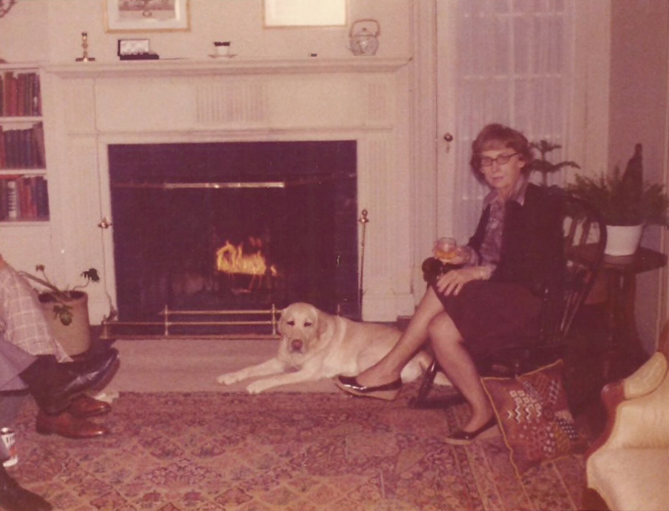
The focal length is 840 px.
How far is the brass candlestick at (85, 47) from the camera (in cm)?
480.1
